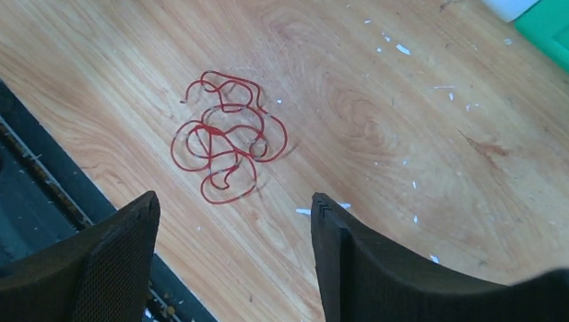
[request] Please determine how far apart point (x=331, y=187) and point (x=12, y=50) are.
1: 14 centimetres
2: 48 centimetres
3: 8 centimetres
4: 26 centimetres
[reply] 4
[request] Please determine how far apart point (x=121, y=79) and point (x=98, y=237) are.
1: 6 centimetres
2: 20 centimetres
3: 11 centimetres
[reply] 2
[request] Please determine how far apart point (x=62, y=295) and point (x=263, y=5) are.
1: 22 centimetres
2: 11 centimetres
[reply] 1
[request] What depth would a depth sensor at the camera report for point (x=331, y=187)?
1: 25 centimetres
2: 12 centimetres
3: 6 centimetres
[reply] 1
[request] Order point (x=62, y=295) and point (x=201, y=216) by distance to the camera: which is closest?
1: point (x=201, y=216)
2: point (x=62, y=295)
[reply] 2
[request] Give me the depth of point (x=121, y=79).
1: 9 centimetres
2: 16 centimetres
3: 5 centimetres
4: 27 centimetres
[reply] 4
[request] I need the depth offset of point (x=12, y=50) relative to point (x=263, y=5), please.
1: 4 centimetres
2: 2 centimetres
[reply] 1
